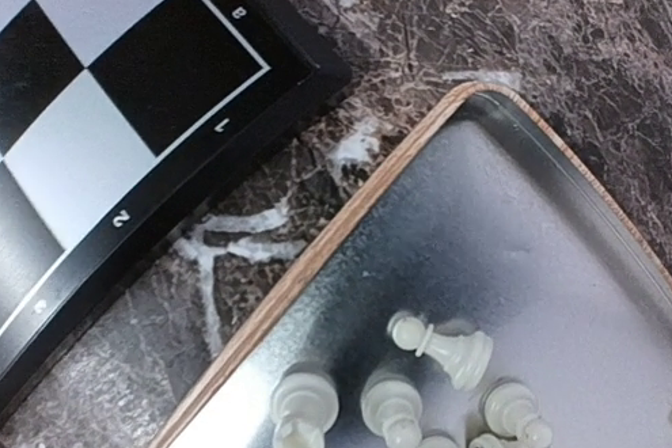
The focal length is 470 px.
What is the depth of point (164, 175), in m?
0.096
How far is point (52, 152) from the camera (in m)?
0.092
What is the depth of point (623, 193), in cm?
12.3
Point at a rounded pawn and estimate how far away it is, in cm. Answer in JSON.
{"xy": [391, 405], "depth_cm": 11.7}
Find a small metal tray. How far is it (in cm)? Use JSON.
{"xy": [482, 226], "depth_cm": 12.0}
